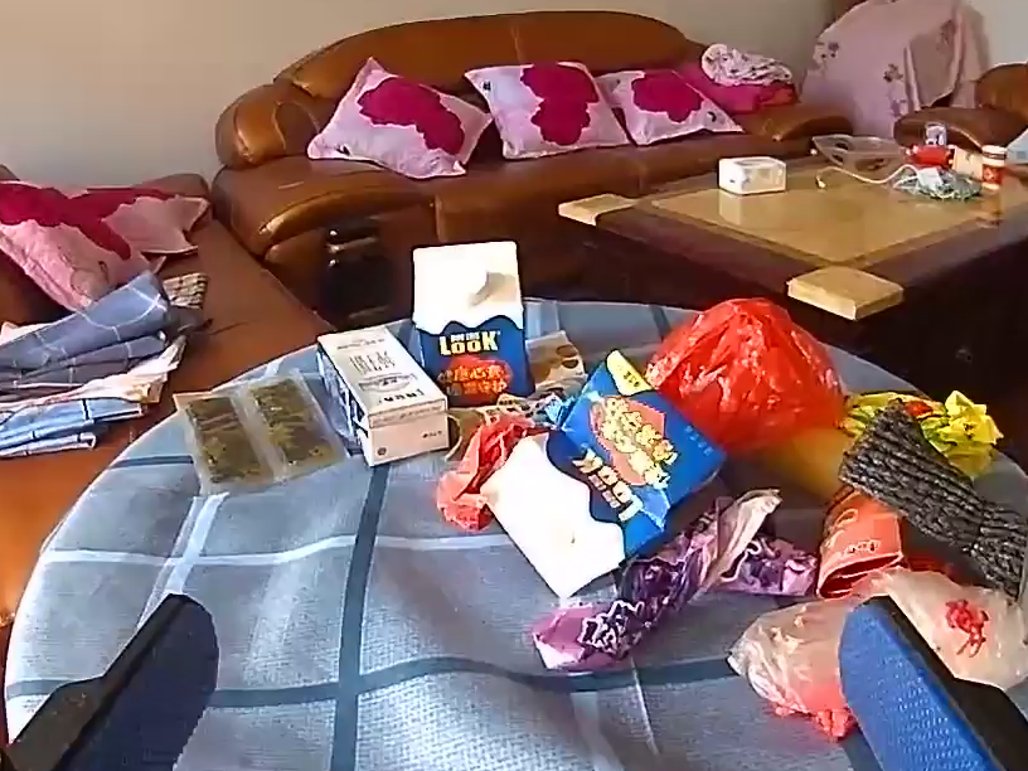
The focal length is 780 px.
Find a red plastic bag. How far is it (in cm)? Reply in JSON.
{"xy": [735, 367], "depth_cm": 41.5}
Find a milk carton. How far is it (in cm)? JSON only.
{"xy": [470, 323], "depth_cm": 51.5}
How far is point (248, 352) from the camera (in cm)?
118.4
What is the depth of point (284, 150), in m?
2.332
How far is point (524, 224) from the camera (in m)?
2.204
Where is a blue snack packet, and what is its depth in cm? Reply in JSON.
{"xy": [628, 461], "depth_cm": 35.0}
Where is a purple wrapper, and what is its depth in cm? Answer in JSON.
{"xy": [640, 606], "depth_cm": 32.9}
